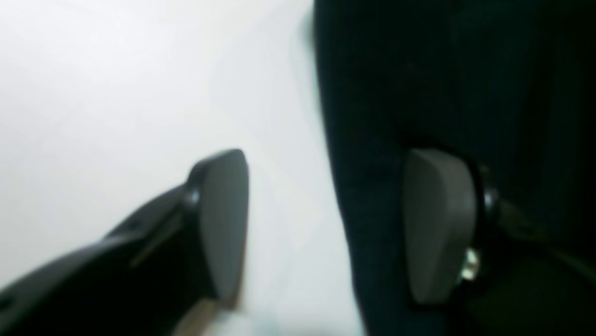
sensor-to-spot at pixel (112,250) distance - 67 millimeters
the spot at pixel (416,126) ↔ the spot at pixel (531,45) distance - 65 millimeters
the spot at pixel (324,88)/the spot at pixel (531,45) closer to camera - the spot at pixel (324,88)
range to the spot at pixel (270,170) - 106 millimeters
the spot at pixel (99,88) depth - 97 millimeters
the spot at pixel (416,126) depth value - 99 millimeters
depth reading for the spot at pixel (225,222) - 87 millimeters
